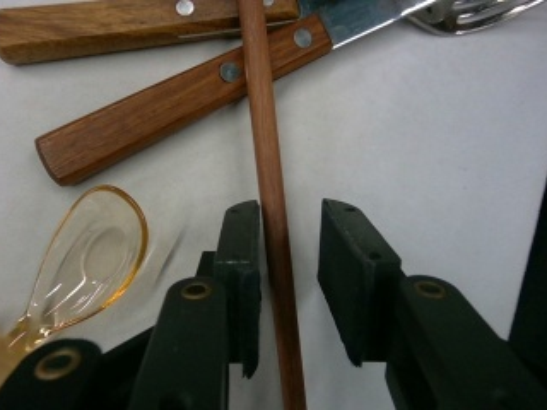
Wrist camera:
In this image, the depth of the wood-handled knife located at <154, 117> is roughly 11.1 cm.
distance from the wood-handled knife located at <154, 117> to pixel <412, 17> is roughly 10.2 cm
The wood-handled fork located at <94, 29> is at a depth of 11.6 cm.
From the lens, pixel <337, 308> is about 8.7 cm away.
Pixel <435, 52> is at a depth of 14.2 cm.
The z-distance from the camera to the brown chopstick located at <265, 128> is 11.1 cm.
